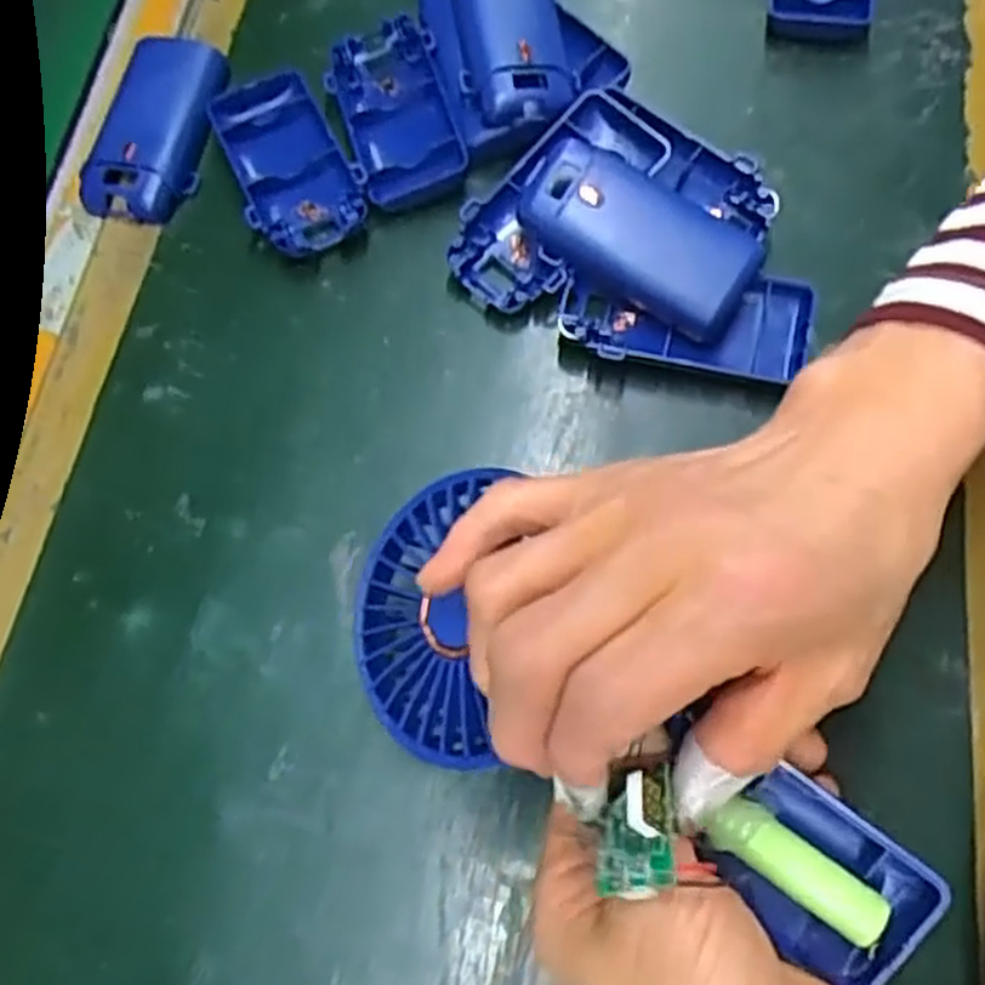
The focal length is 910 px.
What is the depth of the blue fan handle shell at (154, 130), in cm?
40.7
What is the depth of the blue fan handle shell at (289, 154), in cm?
39.3
